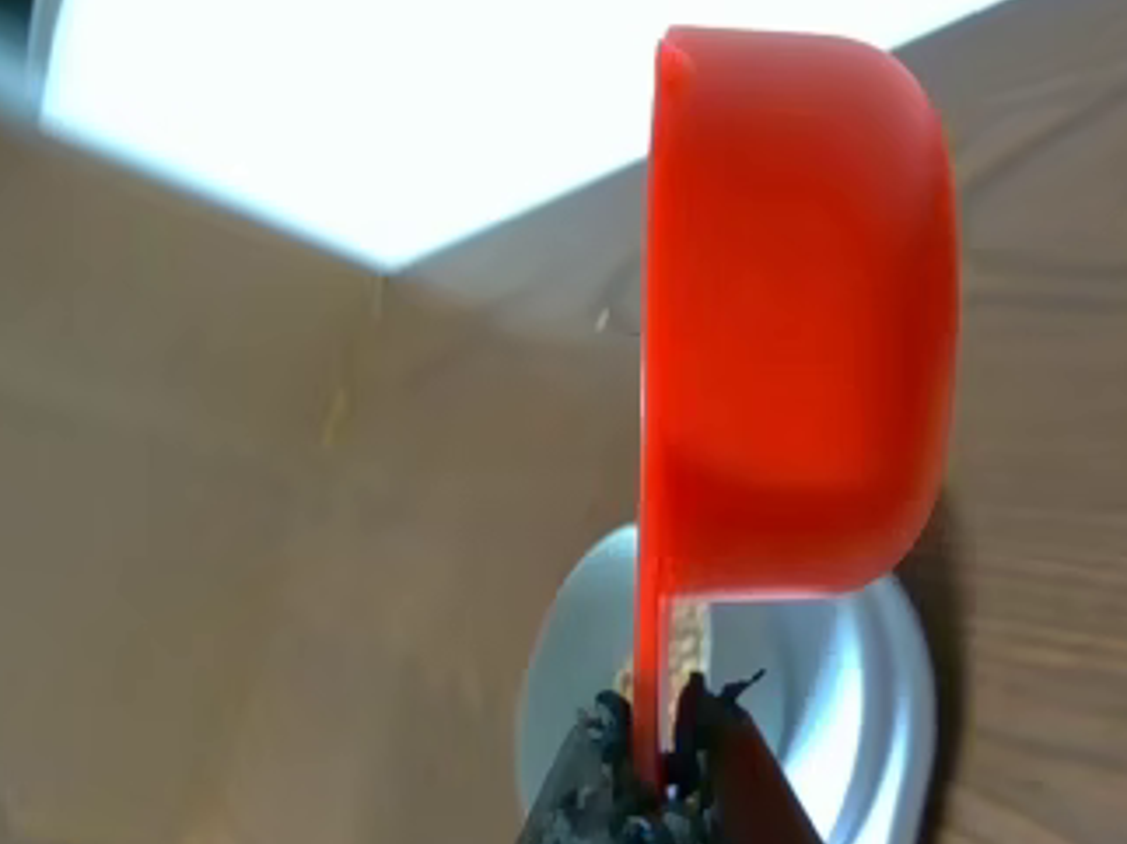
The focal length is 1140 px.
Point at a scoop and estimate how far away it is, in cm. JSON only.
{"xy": [799, 302], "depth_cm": 9.1}
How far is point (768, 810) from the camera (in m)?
0.073
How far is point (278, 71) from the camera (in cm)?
74.8
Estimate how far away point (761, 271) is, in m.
0.090
